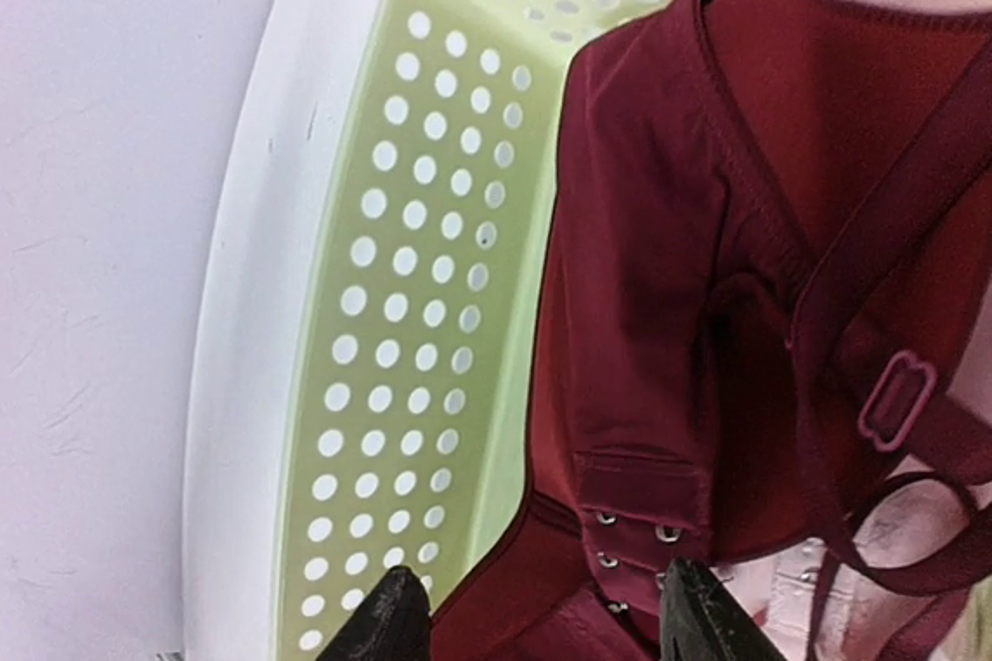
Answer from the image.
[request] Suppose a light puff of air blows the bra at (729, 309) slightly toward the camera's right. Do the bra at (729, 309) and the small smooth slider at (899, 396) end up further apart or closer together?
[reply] Closer together.
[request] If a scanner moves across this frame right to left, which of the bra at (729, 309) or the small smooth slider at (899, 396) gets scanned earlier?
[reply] The small smooth slider.
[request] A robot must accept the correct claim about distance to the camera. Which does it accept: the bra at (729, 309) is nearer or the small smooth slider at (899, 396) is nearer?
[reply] The small smooth slider is nearer.
